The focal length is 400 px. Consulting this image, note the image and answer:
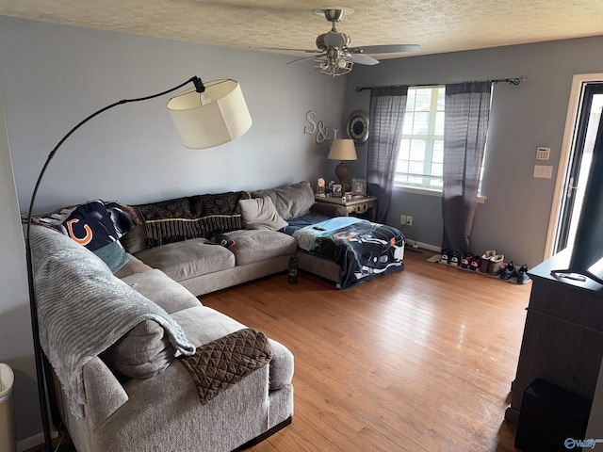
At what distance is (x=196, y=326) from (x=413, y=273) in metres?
2.85

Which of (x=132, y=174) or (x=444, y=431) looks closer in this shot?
(x=444, y=431)

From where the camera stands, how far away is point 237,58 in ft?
14.8

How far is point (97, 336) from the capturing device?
1562 mm

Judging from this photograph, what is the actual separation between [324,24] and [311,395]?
106 inches

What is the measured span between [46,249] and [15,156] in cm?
145

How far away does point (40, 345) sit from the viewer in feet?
6.01

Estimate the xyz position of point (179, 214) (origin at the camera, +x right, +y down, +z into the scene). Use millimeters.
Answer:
(-1204, -116, 3971)

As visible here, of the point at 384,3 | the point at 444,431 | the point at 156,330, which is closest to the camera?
the point at 156,330

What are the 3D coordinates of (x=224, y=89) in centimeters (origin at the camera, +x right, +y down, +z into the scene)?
(-34, -61, 181)

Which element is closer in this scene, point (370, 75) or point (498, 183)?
point (498, 183)

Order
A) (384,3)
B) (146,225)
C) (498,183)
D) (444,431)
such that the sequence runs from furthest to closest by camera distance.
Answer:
1. (498,183)
2. (146,225)
3. (384,3)
4. (444,431)

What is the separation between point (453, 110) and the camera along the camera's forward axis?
457 cm

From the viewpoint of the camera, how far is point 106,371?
1.54 metres

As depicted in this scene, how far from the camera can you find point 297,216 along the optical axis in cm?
500

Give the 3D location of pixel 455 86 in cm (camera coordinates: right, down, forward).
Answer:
(173, -157, 452)

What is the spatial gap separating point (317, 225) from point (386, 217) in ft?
4.70

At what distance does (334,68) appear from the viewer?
9.16 feet

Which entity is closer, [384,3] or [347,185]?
[384,3]

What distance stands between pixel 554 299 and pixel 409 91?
3683 mm

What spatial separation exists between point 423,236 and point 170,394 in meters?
4.22

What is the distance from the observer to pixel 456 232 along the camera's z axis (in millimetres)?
4773

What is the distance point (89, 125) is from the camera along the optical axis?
11.9ft
